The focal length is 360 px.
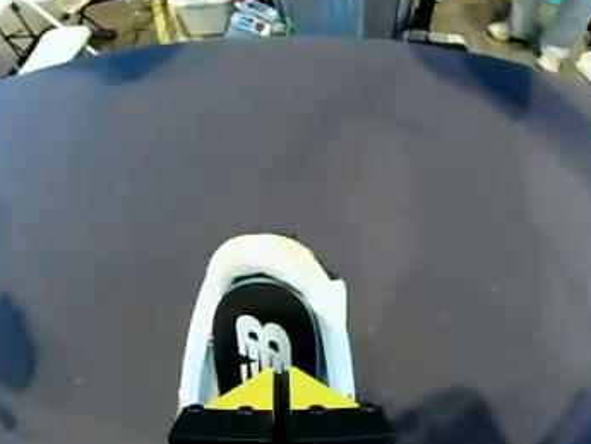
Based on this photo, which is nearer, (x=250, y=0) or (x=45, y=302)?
(x=45, y=302)

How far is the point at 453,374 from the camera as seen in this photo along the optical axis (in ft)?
0.774

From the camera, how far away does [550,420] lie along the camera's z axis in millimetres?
208

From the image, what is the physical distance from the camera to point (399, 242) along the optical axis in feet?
0.923

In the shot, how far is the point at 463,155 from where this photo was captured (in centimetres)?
30.9

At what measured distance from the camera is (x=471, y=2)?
155.3 centimetres

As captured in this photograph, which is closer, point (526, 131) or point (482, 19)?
point (526, 131)

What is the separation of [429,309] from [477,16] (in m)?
1.887

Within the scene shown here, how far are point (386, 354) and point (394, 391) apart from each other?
2.9cm

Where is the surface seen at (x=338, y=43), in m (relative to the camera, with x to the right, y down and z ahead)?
(0.050, -0.204, 0.379)

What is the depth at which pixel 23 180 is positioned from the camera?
1.133 feet

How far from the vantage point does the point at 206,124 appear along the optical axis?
34.5 centimetres

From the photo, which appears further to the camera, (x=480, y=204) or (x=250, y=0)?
(x=250, y=0)

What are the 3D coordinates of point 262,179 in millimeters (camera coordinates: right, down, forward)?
(-28, -37, 314)

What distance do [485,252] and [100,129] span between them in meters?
0.410

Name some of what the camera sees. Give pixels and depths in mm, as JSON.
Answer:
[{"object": "insole", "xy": [259, 347], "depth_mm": 187}]

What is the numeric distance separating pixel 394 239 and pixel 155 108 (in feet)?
0.923

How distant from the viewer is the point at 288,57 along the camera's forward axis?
374 millimetres
